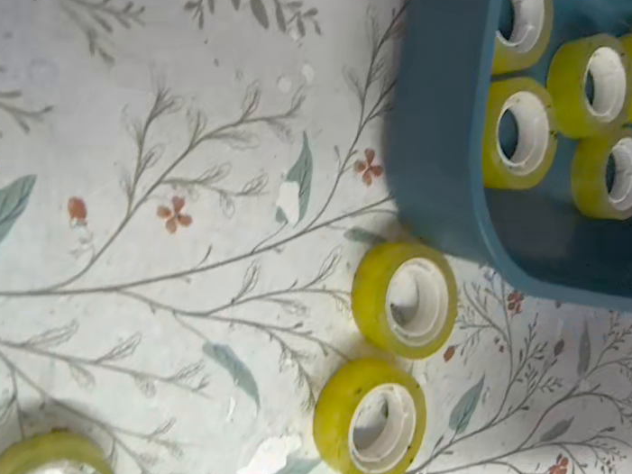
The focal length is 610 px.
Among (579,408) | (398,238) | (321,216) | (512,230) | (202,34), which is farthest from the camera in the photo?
(579,408)

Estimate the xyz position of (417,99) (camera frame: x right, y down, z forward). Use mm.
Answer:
(42, -52, 247)

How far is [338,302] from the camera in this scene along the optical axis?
0.264 m

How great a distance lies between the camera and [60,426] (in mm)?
208

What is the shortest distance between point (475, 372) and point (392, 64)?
15.2 cm

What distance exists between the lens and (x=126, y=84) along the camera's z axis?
0.693 feet

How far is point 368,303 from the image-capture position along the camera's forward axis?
0.260 meters

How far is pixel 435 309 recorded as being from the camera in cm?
27.4

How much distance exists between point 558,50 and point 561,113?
0.106 feet

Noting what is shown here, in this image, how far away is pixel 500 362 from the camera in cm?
31.9

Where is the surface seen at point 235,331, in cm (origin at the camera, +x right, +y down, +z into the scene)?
(-3.1, 3.5, 24.0)

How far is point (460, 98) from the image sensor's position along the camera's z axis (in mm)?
216

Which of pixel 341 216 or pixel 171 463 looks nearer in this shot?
pixel 171 463

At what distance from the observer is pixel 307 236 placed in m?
0.254

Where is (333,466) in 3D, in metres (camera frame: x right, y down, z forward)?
(0.007, 0.092, 0.257)

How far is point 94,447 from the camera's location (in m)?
0.204

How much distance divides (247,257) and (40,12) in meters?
0.105

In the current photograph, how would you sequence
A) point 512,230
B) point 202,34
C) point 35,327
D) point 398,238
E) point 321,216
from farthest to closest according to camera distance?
point 512,230
point 398,238
point 321,216
point 202,34
point 35,327

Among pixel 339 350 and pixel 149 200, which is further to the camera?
pixel 339 350

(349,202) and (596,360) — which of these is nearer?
(349,202)

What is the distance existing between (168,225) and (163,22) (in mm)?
67

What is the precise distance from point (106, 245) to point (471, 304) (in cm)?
18.0

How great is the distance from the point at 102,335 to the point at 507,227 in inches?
7.93
